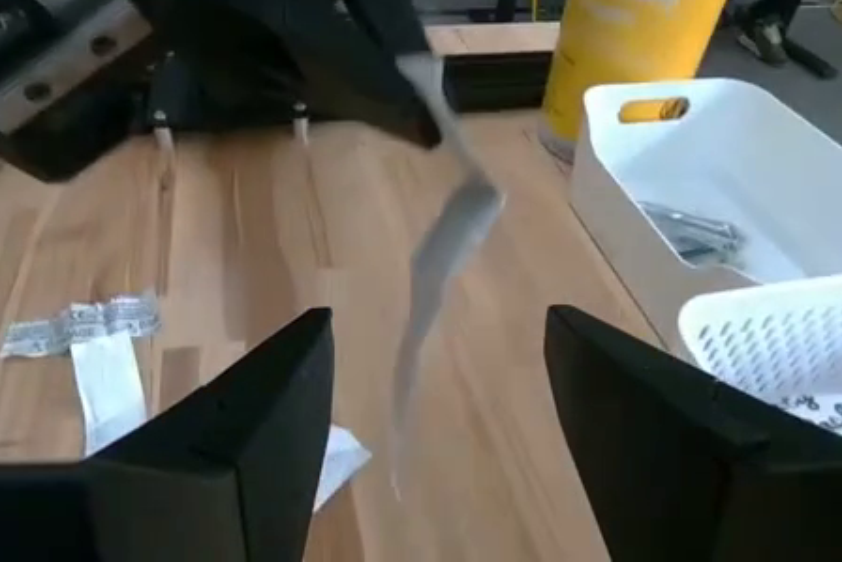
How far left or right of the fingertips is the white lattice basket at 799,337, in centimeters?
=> For the white lattice basket at 799,337: 18.1 centimeters to the right.
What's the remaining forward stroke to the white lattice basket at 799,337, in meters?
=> The white lattice basket at 799,337: 0.154 meters.
